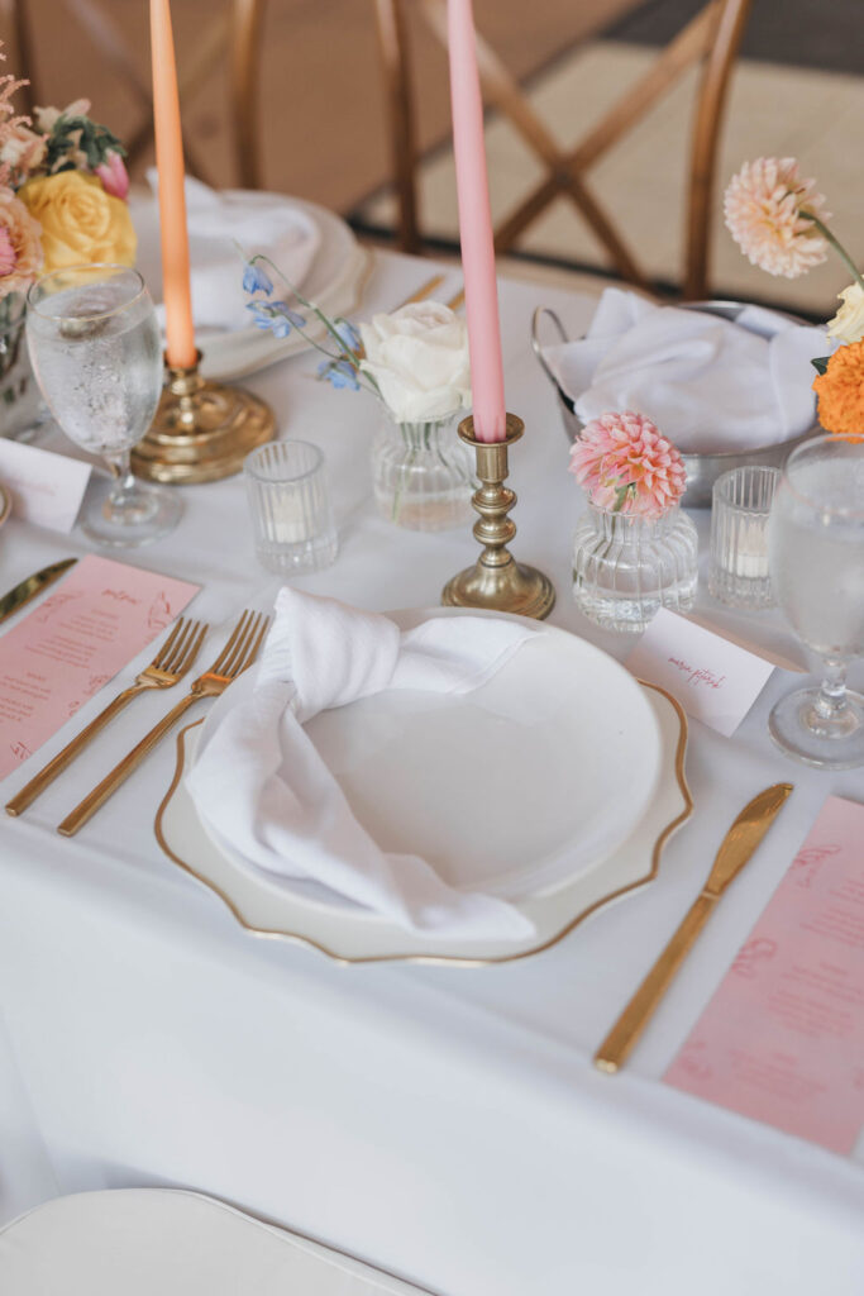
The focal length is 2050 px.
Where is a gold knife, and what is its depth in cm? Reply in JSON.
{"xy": [693, 923], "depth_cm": 115.8}
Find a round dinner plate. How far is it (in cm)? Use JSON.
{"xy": [493, 765], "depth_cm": 124.3}
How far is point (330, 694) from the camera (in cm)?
126.6
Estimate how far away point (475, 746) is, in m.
1.257
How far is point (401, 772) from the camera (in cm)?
124.4
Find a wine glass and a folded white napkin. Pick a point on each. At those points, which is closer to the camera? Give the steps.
Wine glass: pixel (103, 386), depth ≈ 144.0 cm
Folded white napkin: pixel (295, 778), depth ≈ 121.6 cm
Compare the depths: 121.6 < 144.0
Answer: folded white napkin
